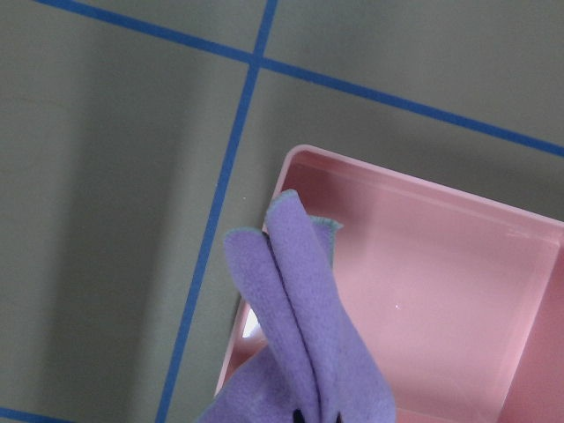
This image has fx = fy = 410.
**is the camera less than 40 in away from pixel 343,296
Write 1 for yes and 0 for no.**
1

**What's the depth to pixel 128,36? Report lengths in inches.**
Pixel 128,36 sits about 14.7 in away.

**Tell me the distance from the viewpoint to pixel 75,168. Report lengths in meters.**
The camera is 0.384 m from pixel 75,168.

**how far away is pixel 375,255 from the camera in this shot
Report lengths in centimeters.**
Close to 41.2 cm.

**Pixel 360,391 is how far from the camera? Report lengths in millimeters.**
Its depth is about 192 mm.

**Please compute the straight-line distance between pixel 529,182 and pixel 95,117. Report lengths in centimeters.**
43.3 cm

